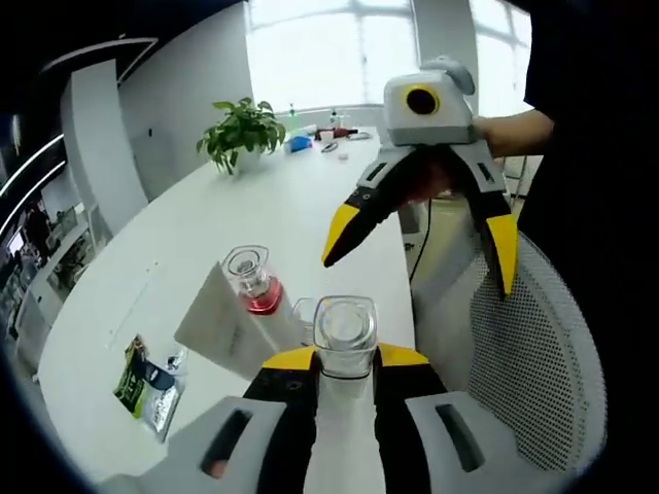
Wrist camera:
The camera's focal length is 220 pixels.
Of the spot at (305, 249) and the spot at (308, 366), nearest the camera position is the spot at (308, 366).
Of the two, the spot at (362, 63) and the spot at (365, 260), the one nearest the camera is the spot at (365, 260).
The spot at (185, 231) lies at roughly 548 mm from the camera.
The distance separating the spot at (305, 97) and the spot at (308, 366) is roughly 2427 mm.
